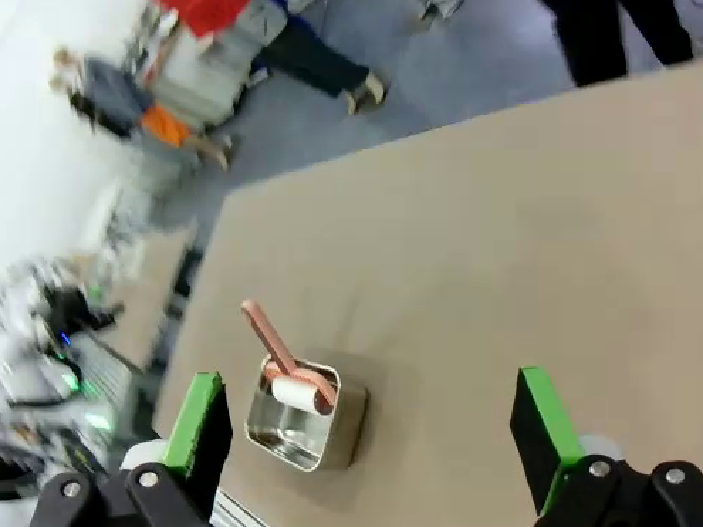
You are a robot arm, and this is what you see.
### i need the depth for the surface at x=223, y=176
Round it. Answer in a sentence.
I'd estimate 160 inches.

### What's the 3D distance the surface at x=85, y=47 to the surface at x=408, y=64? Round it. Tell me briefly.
~151 inches

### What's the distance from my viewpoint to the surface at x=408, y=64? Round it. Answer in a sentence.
It's about 98 inches away.

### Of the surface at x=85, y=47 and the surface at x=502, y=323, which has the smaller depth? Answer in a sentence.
The surface at x=502, y=323 is nearer.

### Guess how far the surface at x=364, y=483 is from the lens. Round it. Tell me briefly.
Roughly 22 inches.

